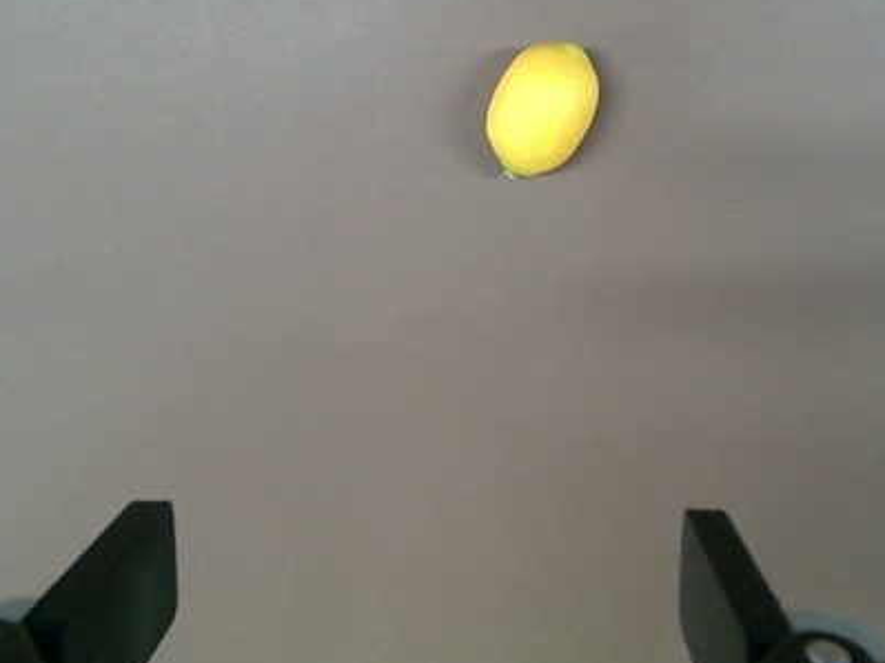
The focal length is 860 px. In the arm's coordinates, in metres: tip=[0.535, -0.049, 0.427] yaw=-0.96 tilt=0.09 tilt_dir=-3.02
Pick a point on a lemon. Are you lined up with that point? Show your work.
Lemon: pixel (548, 89)
Where the gripper would land: (496, 211)
Offset right in the image ~ 0.034 m
Offset up in the image ~ 0.082 m
Image right, in the arm's axes = (cos(yaw), sin(yaw)) = (cos(-0.96), sin(-0.96)) = (0.574, -0.819)
Image up, in the arm's axes = (-sin(yaw), cos(yaw)) = (0.819, 0.574)
Move = offset right * image right + offset up * image up = 0.034 * (0.574, -0.819) + 0.082 * (0.819, 0.574) = (0.087, 0.019) m
Goal = tip + move = (0.535, -0.049) + (0.087, 0.019) = (0.622, -0.030) m
Distance to move = sqrt(0.087**2 + 0.019**2) = 0.089 m
Lined up (within 0.02 m)? 0.089 >= 0.02, so no
